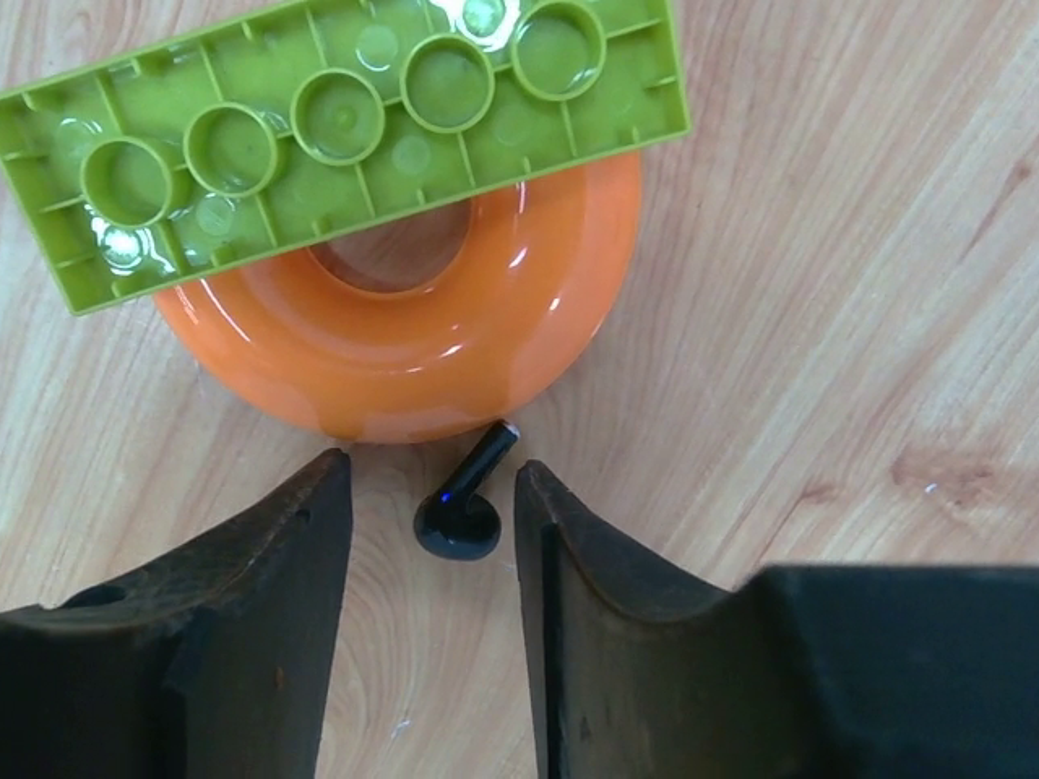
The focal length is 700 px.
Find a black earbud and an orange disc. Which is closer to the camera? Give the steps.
Black earbud: pixel (458, 518), depth ≈ 14.9 cm
Orange disc: pixel (372, 365), depth ≈ 12.8 cm
Depths: 12.8 < 14.9
Closer: orange disc
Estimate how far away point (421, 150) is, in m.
0.10
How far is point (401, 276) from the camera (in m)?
0.14
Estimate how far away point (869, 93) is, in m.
0.13
